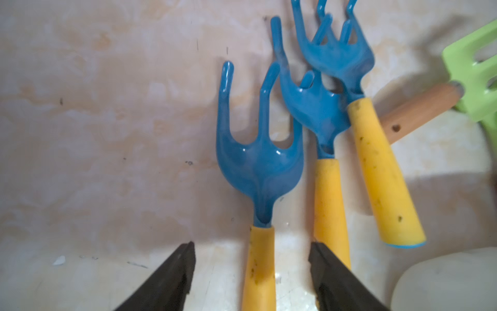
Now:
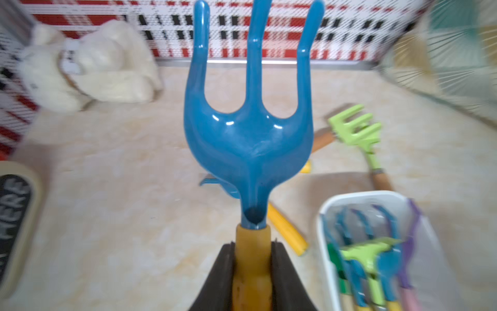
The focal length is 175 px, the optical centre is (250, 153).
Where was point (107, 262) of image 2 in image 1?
out of view
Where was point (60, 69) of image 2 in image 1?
out of view
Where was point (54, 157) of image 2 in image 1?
out of view
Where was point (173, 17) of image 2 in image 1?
out of view
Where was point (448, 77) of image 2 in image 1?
out of view
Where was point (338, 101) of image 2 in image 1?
[440, 11]
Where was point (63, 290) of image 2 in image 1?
out of view
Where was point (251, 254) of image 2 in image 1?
moved
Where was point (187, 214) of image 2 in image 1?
[97, 301]
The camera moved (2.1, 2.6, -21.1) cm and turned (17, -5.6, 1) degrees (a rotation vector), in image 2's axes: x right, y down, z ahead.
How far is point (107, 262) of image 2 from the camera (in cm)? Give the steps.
Same point in image 1: out of view, so can't triangulate
Depth by eye ≈ 27.0 cm
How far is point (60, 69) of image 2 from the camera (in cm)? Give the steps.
Same point in image 1: out of view, so can't triangulate
Depth by eye ≈ 31.5 cm
